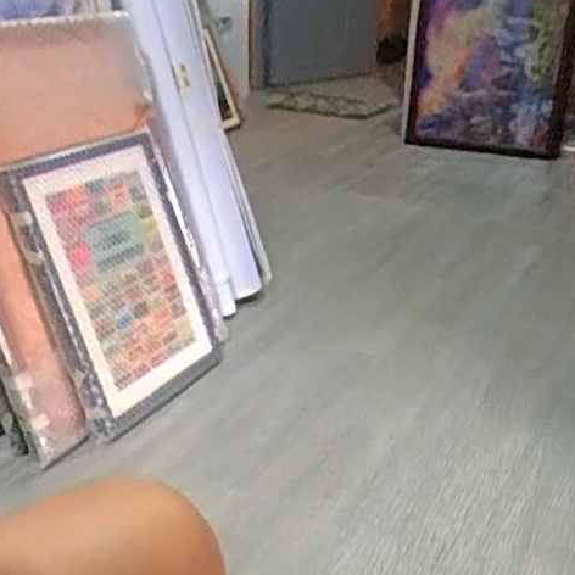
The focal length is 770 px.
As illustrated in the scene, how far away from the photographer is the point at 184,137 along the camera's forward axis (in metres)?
1.56

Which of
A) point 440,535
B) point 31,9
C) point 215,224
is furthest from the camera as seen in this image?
point 215,224

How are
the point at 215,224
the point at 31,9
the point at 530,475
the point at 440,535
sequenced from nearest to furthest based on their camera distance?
the point at 440,535, the point at 530,475, the point at 31,9, the point at 215,224

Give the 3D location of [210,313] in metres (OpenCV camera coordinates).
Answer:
(-0.149, 0.051, 1.481)

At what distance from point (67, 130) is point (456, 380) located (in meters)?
0.80

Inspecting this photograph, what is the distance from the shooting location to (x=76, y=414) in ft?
3.89

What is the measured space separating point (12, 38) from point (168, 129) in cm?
39.0

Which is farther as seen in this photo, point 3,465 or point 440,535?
point 3,465

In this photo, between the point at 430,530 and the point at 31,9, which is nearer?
the point at 430,530

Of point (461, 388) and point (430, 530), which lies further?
point (461, 388)

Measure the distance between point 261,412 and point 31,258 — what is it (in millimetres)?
467

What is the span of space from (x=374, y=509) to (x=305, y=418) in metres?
0.28

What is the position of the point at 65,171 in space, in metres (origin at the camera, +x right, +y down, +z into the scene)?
(-0.351, -0.184, 1.217)

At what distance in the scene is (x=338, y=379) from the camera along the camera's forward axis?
4.775 ft

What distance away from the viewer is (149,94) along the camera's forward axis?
4.723 ft

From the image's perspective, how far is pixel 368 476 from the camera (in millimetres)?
1145

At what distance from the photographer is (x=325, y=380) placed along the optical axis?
1.46 m

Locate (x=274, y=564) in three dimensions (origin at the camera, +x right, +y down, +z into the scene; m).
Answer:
(-0.016, 0.350, 0.967)

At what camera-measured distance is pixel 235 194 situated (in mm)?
1669

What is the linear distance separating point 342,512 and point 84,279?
53.2cm

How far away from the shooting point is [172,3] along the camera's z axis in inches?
58.63

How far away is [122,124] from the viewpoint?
1.36 m
